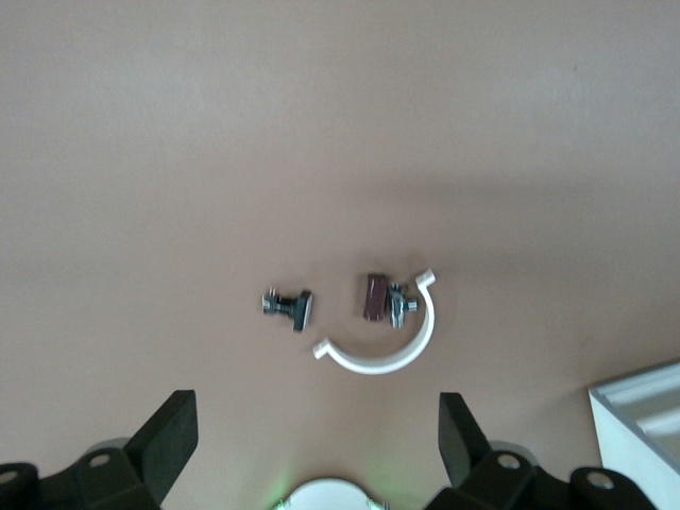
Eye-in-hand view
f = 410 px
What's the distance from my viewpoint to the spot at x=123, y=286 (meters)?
I'd estimate 0.554 meters.

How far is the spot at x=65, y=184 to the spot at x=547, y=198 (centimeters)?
~61.9 centimeters

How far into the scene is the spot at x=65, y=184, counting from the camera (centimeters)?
About 51.1 centimeters from the camera.

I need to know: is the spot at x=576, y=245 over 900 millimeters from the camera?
nope

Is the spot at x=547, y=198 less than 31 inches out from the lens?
yep

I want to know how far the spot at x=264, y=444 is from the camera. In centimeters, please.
Close to 63.9 centimeters.

